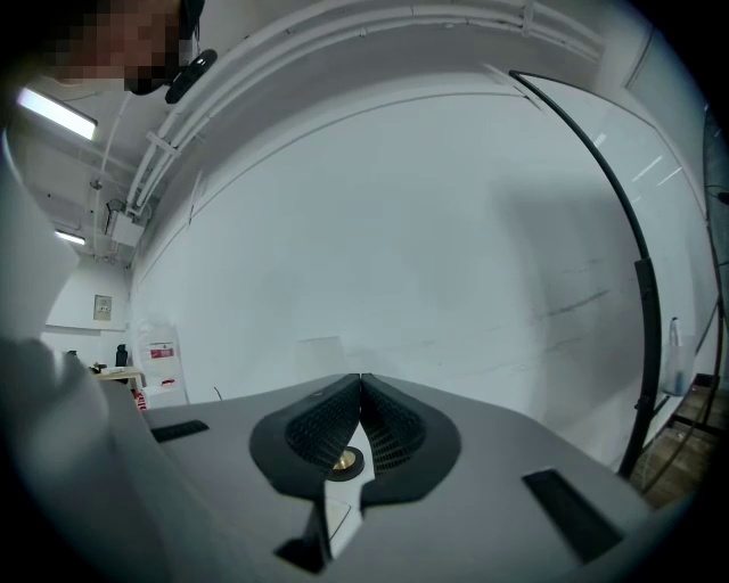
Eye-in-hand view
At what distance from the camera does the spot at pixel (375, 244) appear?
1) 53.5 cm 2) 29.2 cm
1
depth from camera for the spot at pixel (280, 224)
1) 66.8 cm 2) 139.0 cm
1
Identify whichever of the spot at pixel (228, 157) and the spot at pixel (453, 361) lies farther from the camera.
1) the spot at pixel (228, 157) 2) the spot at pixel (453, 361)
1
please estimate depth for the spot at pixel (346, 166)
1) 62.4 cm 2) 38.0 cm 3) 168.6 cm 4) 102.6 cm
1
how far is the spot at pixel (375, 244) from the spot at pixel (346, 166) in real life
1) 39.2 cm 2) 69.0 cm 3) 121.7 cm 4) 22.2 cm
1
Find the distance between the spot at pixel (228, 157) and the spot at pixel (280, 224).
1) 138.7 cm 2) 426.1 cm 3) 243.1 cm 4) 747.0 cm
1
